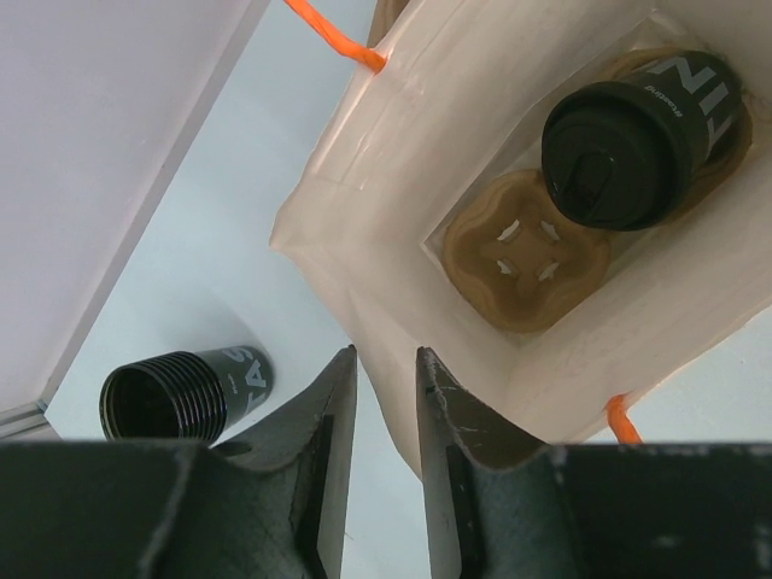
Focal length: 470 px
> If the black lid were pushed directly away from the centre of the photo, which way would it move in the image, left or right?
Right.
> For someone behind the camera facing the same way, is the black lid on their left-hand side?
No.
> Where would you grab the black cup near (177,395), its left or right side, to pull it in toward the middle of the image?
Right.
